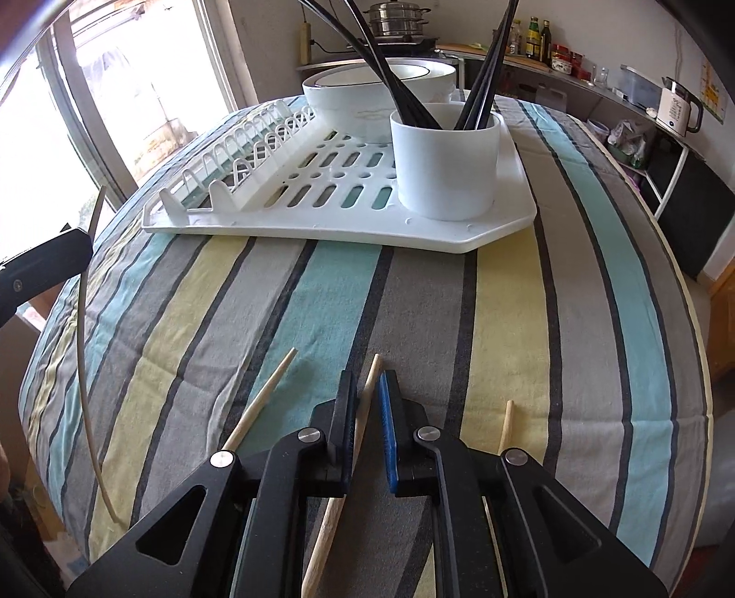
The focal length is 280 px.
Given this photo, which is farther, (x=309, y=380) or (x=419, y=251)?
(x=419, y=251)

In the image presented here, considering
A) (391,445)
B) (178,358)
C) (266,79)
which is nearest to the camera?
(391,445)

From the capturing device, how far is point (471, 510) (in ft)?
0.159

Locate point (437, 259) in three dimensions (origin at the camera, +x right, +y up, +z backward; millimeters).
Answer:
(43, 29, -163)

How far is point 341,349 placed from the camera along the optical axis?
0.139m

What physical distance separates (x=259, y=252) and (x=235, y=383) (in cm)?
9.4

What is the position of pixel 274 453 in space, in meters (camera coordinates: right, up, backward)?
(-0.025, -0.040, -0.068)

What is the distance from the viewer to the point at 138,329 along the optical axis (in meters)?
0.165

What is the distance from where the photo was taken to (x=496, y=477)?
0.063 meters

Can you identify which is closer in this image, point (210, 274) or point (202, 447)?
point (202, 447)

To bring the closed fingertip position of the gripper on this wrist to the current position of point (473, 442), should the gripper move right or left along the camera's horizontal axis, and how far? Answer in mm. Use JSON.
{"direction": "right", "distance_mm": 46}

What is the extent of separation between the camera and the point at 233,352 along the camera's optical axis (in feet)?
0.477

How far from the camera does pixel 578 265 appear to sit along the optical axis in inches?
5.85

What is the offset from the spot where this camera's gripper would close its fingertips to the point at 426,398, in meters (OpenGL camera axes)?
(0.026, -0.004, 0.008)

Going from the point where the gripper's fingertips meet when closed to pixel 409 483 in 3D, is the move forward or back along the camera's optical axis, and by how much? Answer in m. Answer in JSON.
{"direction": "back", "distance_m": 0.063}

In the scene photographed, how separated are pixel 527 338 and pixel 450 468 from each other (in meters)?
0.094

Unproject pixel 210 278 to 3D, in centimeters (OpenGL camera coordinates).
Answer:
(-11.1, 2.2, -18.1)

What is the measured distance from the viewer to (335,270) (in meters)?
0.167

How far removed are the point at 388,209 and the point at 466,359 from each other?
108mm

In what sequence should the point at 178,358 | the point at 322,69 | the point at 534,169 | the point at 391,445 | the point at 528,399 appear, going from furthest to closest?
the point at 322,69 → the point at 534,169 → the point at 178,358 → the point at 528,399 → the point at 391,445

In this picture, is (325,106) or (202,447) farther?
(325,106)

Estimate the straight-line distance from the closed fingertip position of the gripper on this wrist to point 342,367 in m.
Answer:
0.015

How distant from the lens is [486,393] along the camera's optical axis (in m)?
0.118

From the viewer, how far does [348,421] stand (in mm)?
90

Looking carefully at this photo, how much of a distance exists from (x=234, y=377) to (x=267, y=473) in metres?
0.088

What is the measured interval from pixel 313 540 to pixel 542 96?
1538 millimetres

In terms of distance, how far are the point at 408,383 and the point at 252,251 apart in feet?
0.460
